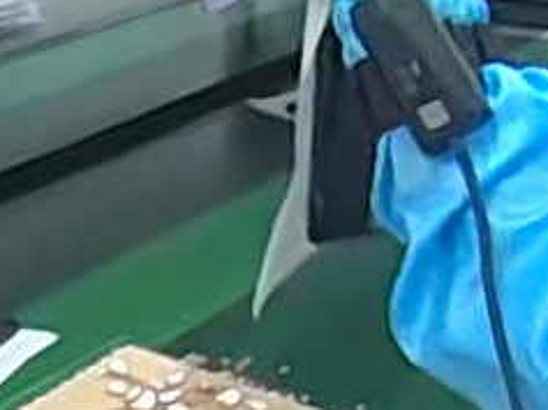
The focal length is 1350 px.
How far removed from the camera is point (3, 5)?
1863 millimetres

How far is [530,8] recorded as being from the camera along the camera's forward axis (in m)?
2.139

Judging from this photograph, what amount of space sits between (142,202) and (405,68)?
0.765m

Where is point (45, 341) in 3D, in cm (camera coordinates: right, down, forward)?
(-15.8, 9.4, 92.2)

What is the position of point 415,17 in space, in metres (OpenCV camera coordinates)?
(0.061, -0.082, 0.607)

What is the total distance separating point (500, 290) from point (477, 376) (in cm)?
3.8

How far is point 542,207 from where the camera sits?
599 millimetres

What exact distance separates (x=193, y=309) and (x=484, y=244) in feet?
1.383

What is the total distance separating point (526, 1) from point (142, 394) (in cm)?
155.9

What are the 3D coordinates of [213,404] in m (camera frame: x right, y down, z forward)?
(-0.033, 0.111, 0.752)

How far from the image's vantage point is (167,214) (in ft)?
4.408

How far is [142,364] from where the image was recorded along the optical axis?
80.0 cm

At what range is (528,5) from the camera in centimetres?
216.7

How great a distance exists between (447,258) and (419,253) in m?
0.016

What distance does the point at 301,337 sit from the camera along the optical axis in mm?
908

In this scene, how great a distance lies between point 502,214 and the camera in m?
0.602

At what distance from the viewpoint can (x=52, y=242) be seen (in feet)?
4.305
